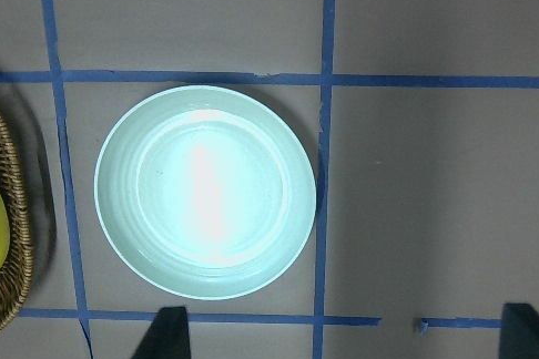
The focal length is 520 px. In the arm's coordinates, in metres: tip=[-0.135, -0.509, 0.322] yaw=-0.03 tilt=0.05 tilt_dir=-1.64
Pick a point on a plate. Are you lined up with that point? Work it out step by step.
Plate: pixel (204, 178)
Going straight down, the gripper lands at: (327, 146)
Offset right in the image ~ -0.111 m
Offset up in the image ~ -0.026 m
Image right, in the arm's axes = (cos(yaw), sin(yaw)) = (cos(-0.03), sin(-0.03)) = (1.000, -0.030)
Image up, in the arm's axes = (-sin(yaw), cos(yaw)) = (0.030, 1.000)
Move = offset right * image right + offset up * image up = -0.111 * (1.000, -0.030) + (-0.026) * (0.030, 1.000) = (-0.112, -0.023) m
Goal = tip + move = (-0.135, -0.509) + (-0.112, -0.023) = (-0.247, -0.532) m
Distance to move = sqrt((-0.112)**2 + (-0.023)**2) = 0.114 m
Lined up (within 0.02 m)? 0.114 >= 0.02, so no
